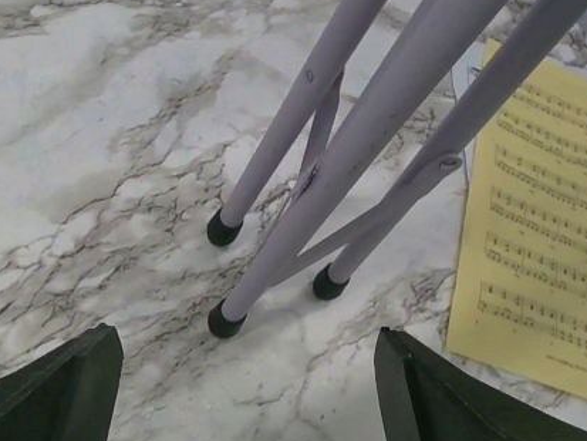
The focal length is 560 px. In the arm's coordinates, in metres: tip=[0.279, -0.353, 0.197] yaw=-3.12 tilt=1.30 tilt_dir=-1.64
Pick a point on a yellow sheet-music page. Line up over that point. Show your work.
Yellow sheet-music page: at (574, 298)
Spot straight below the gripper: (165, 431)
Error right in the picture ≈ 0.297 m
Error up in the picture ≈ 0.106 m
Picture right, in the arm's axes = (cos(yaw), sin(yaw)) = (cos(-3.12), sin(-3.12)) = (-1.000, -0.022)
Picture up, in the arm's axes = (-sin(yaw), cos(yaw)) = (0.022, -1.000)
Move = error right × picture right + error up × picture up = 0.297 × (-1.000, -0.022) + 0.106 × (0.022, -1.000) = (-0.295, -0.113) m
Goal = tip + move = (0.279, -0.353) + (-0.295, -0.113) = (-0.016, -0.466) m
Length of the move = √((-0.295)² + (-0.113)²) = 0.316 m
Lined up to begin with (within 0.02 m)? 0.316 ≥ 0.02, so no
